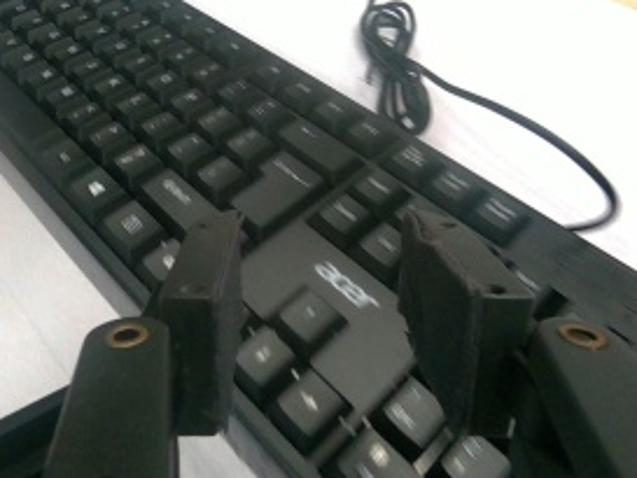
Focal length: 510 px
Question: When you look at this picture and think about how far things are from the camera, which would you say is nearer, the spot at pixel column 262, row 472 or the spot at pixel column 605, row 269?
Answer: The spot at pixel column 262, row 472.

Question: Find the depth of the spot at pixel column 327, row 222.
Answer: About 0.178 m.

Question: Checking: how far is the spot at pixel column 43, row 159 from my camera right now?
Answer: About 0.191 m.

